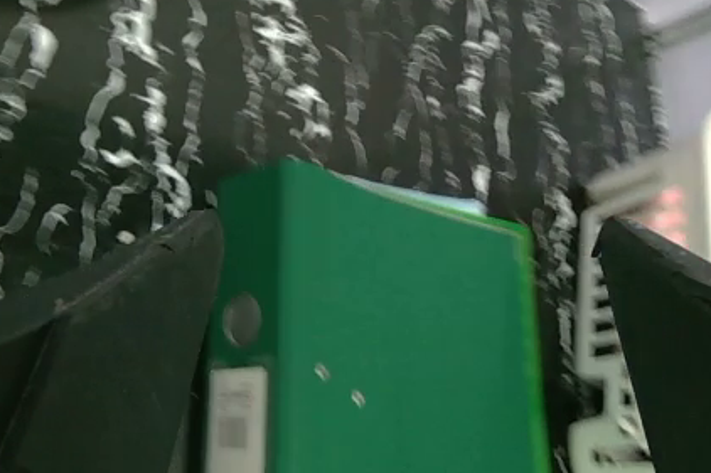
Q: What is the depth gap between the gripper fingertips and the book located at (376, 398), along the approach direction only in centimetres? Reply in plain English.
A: 5.3 centimeters from the fingertips.
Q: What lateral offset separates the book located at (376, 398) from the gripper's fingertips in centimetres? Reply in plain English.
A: 2.5 centimeters to the left, approximately.
